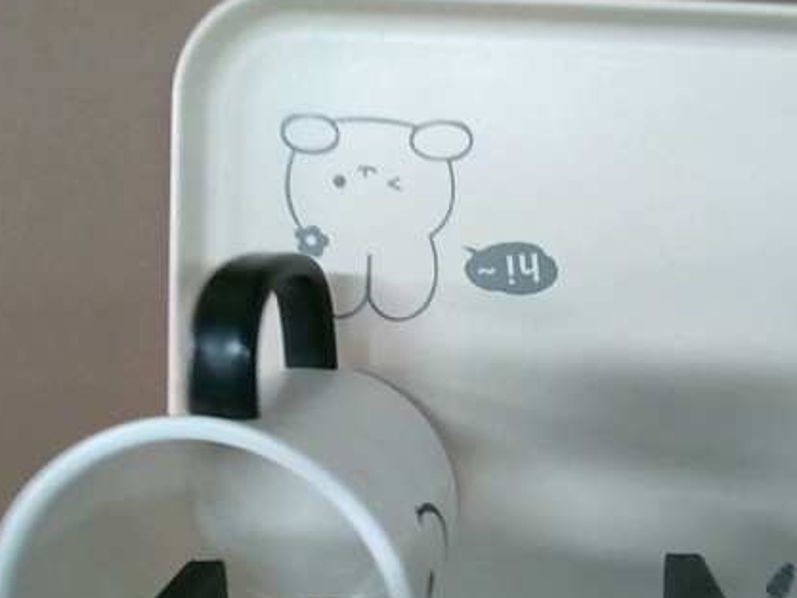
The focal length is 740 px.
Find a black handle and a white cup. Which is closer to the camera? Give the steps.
Black handle: at (230, 306), depth ~ 16.6 cm
White cup: at (247, 501), depth ~ 24.0 cm
Comparison: 16.6 < 24.0
Closer: black handle
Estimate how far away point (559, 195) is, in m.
0.226
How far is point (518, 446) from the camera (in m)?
0.233
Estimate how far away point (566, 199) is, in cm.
22.6
